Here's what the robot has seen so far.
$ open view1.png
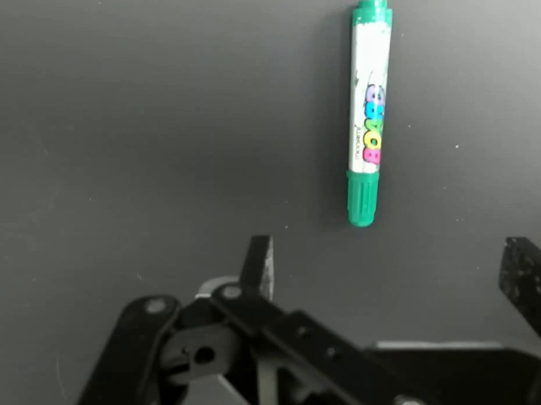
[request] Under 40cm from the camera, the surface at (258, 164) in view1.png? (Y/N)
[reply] Y
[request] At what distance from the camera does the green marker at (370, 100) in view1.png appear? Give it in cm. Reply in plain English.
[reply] The photo places the green marker at (370, 100) in view1.png at a depth of 21.3cm.
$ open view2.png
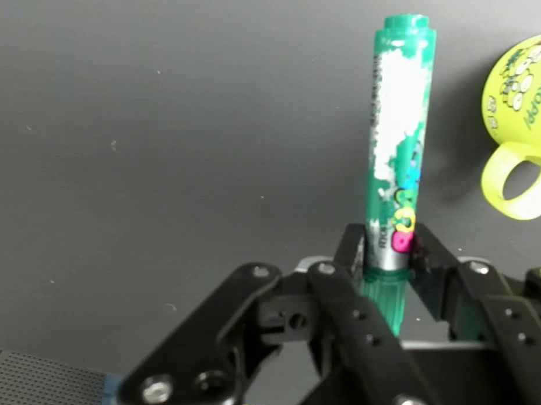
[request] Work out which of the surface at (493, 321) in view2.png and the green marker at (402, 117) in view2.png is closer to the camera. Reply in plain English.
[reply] Of the surface at (493, 321) in view2.png and the green marker at (402, 117) in view2.png, nearest the camera position is the surface at (493, 321) in view2.png.
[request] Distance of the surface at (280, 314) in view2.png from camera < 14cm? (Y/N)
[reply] Y
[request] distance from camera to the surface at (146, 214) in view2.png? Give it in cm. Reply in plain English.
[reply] The surface at (146, 214) in view2.png sits 33.3cm from the camera.
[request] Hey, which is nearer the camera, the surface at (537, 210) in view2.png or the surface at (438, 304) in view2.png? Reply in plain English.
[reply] Checking the surface at (537, 210) in view2.png against the surface at (438, 304) in view2.png, the one with less depth is the surface at (438, 304) in view2.png.
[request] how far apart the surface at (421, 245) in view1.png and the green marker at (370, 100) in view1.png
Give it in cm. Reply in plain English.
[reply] The distance separating the surface at (421, 245) in view1.png and the green marker at (370, 100) in view1.png is roughly 10.2cm.
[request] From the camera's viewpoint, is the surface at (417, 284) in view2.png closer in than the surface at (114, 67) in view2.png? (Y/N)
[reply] Y
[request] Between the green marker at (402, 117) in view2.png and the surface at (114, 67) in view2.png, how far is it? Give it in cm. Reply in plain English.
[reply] A string stretched from the surface at (114, 67) in view2.png to the green marker at (402, 117) in view2.png would measure 23.0cm.
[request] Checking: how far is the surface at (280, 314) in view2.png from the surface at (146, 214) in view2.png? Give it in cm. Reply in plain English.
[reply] As the crow flies, the surface at (280, 314) in view2.png to the surface at (146, 214) in view2.png is 24.8cm.
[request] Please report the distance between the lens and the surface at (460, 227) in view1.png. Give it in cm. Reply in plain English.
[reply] The photo places the surface at (460, 227) in view1.png at a depth of 25.4cm.
